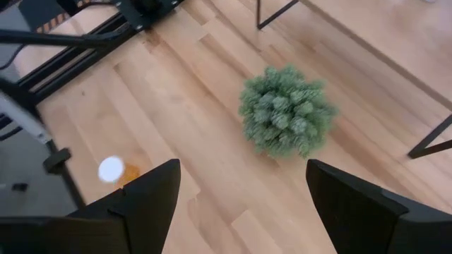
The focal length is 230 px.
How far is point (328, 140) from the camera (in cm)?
43.1
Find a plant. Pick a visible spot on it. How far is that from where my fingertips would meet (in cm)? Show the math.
Where the fingertips would meet: pixel (246, 167), depth ≈ 10.9 cm
Plant: pixel (287, 111), depth ≈ 33.3 cm
Forward = object depth - fingertip depth = 33.3 - 10.9 = 22.4 cm
Right of the fingertips ≈ 8.1 cm
Down from the fingertips ≈ -4.3 cm
Total distance = √(forward² + right² + down²) = √(22.4² + 8.1² + (-4.3)²) = 24.2 cm
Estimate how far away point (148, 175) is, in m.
0.09
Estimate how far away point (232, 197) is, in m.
0.42
